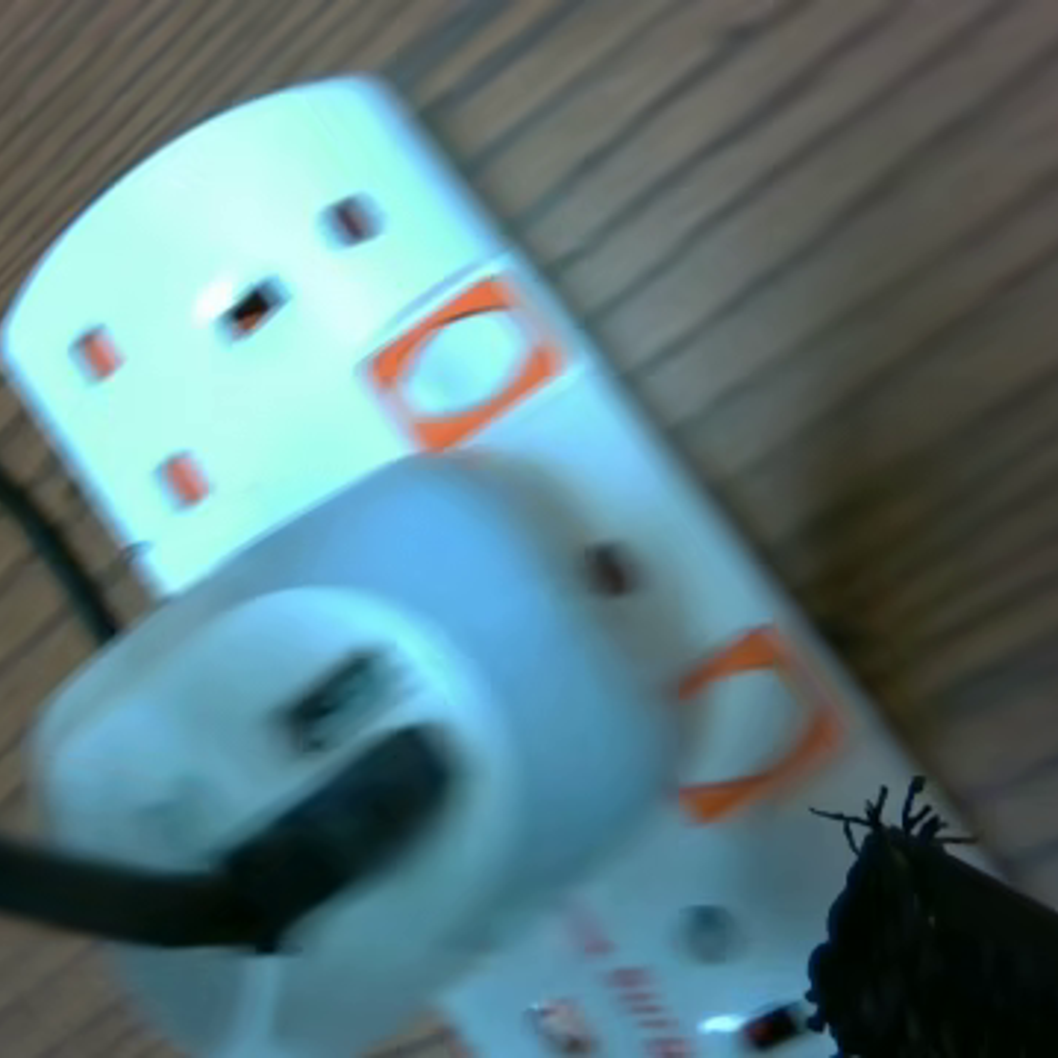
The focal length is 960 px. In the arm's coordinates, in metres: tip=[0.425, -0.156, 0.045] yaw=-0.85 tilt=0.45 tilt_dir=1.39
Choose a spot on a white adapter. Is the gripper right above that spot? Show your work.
White adapter: pixel (336, 721)
Going straight down, the gripper lands at: (386, 874)
Offset right in the picture ≈ -0.003 m
Offset up in the picture ≈ 0.018 m
Picture right, in the arm's axes = (cos(yaw), sin(yaw)) = (cos(-0.85), sin(-0.85)) = (0.660, -0.751)
Picture up, in the arm's axes = (-sin(yaw), cos(yaw)) = (0.751, 0.660)
Move = offset right × picture right + offset up × picture up = -0.003 × (0.660, -0.751) + 0.018 × (0.751, 0.660) = (0.012, 0.014) m
New position = tip + move = (0.425, -0.156) + (0.012, 0.014) = (0.437, -0.142) m
Length of the move = √(0.012² + 0.014²) = 0.018 m
Lined up (within 0.02 m)? 0.018 < 0.02, so yes
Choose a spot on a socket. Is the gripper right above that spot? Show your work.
Socket: pixel (251, 265)
Going straight down, the gripper lands at: (386, 874)
Offset right in the picture ≈ -0.027 m
Offset up in the picture ≈ 0.066 m
Picture right, in the arm's axes = (cos(yaw), sin(yaw)) = (cos(-0.85), sin(-0.85)) = (0.660, -0.751)
Picture up, in the arm's axes = (-sin(yaw), cos(yaw)) = (0.751, 0.660)
Move = offset right × picture right + offset up × picture up = -0.027 × (0.660, -0.751) + 0.066 × (0.751, 0.660) = (0.032, 0.064) m
New position = tip + move = (0.425, -0.156) + (0.032, 0.064) = (0.457, -0.092) m
Length of the move = √(0.032² + 0.064²) = 0.072 m
Lined up (within 0.02 m)? 0.072 ≥ 0.02, so no
